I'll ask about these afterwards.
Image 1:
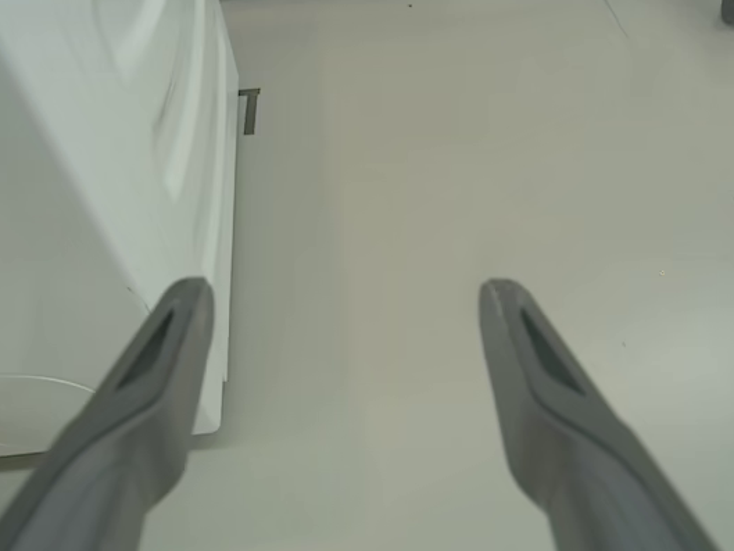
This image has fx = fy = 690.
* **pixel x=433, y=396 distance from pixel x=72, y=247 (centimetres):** 30.7
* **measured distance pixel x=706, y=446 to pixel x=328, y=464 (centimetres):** 27.1
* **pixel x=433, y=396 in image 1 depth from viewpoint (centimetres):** 53.2
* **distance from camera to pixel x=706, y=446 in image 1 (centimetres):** 49.5
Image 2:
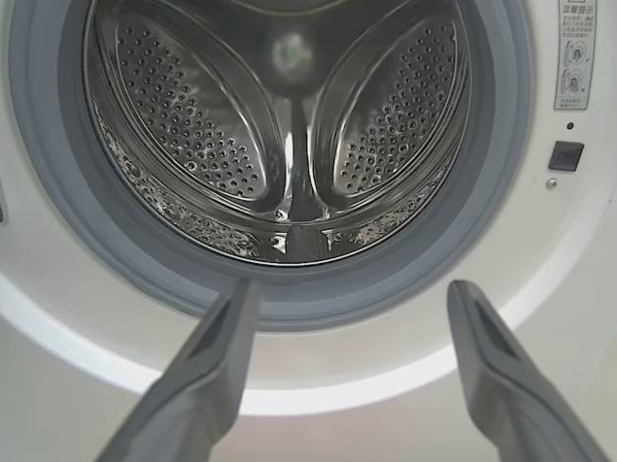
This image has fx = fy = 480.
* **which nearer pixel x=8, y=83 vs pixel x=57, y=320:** pixel x=8, y=83
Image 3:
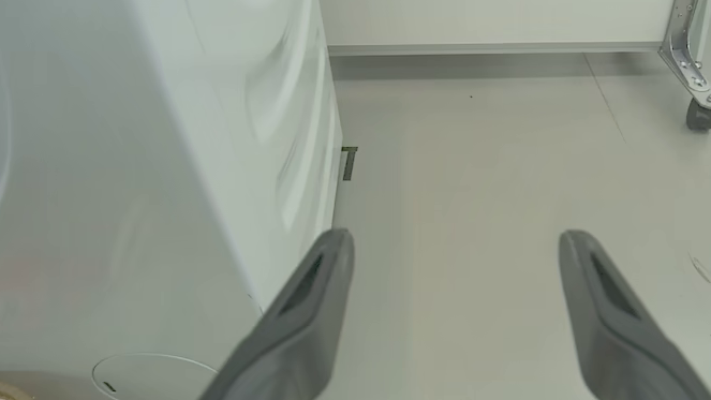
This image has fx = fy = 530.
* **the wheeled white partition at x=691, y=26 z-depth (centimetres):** 85.2
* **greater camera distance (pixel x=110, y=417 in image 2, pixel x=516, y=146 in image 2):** pixel x=110, y=417 in image 2
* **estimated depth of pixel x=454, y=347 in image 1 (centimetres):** 56.0
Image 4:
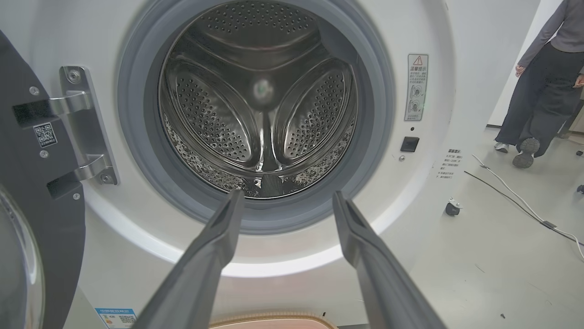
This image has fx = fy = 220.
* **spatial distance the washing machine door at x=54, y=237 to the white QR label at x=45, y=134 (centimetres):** 10.3
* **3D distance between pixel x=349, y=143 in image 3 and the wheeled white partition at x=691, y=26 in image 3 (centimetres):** 62.6
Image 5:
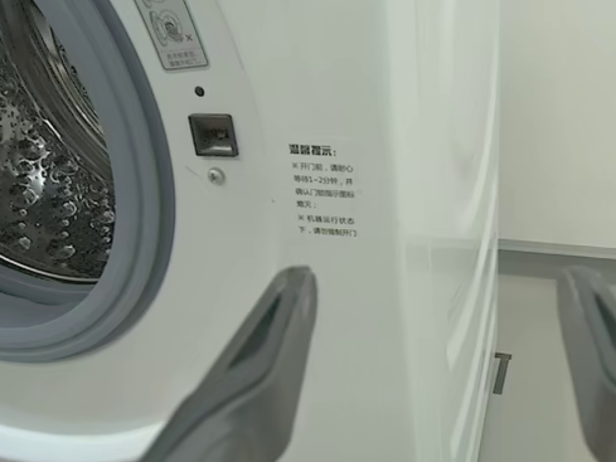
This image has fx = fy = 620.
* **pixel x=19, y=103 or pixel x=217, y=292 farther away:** pixel x=19, y=103
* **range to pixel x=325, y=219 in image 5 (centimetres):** 29.6
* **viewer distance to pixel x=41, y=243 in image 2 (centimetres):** 35.6
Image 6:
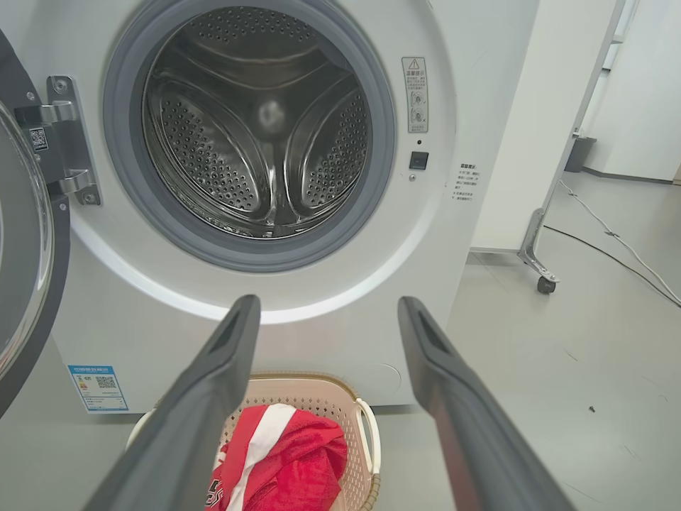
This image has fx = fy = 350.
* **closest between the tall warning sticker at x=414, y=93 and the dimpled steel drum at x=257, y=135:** tall warning sticker
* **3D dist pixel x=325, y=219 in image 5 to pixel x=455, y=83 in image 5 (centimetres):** 15.9
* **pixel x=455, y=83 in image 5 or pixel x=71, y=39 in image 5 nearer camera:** pixel x=71, y=39 in image 5
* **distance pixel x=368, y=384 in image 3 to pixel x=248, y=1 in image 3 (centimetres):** 37.8
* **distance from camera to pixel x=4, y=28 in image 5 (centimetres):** 76.6
